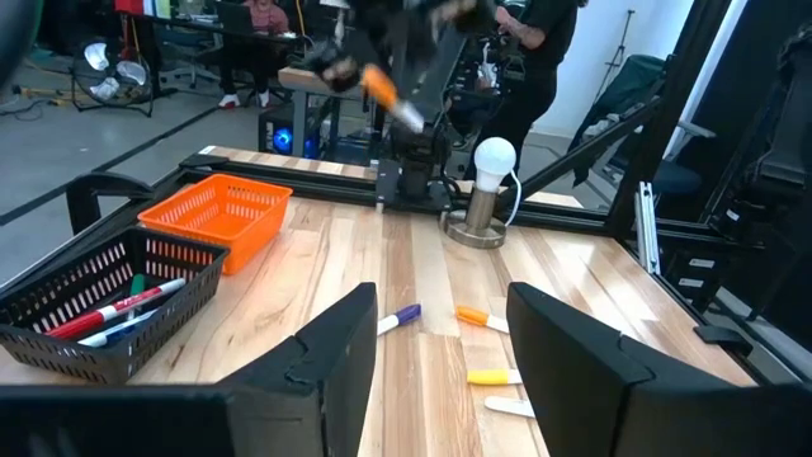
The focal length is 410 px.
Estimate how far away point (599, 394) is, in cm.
6.6
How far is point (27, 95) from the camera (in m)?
3.448
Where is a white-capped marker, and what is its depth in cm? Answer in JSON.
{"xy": [505, 405], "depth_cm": 35.2}
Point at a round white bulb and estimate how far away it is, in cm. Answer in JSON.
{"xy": [495, 156], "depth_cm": 56.9}
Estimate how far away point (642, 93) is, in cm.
225.5
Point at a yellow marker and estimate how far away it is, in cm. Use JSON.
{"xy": [486, 376], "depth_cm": 37.5}
